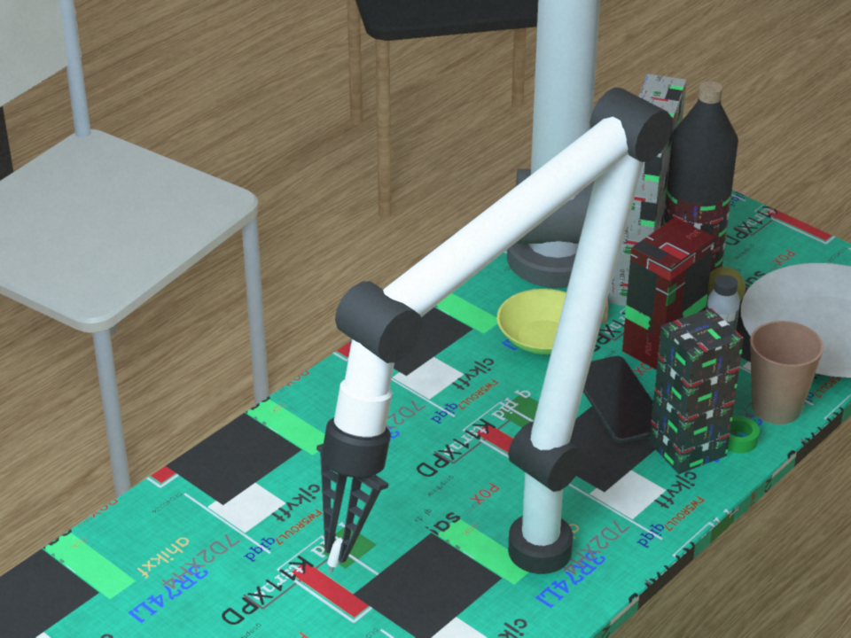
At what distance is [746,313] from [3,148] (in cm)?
181.7

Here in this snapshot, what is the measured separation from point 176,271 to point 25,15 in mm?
511

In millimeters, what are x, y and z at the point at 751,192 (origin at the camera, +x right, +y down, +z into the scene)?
(710, -275, 3975)

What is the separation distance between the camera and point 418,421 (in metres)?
2.340

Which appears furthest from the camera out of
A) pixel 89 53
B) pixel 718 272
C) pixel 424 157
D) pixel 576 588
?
pixel 89 53

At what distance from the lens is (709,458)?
7.461ft

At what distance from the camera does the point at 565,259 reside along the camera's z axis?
2.557 m

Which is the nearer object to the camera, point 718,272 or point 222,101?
point 718,272

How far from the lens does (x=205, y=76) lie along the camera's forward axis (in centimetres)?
435.6

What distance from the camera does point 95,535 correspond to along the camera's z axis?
7.145 ft

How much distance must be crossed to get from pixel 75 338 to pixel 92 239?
0.567m

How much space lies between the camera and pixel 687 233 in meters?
2.368

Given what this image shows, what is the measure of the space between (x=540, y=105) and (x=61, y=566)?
866mm

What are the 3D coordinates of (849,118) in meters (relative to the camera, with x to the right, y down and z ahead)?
(0.980, -0.464, 4.215)

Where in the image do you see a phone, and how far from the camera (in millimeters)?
(619, 399), 2363 millimeters

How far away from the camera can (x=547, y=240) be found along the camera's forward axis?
99.92 inches

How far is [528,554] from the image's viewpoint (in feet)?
6.924

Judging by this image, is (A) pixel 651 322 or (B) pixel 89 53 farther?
(B) pixel 89 53
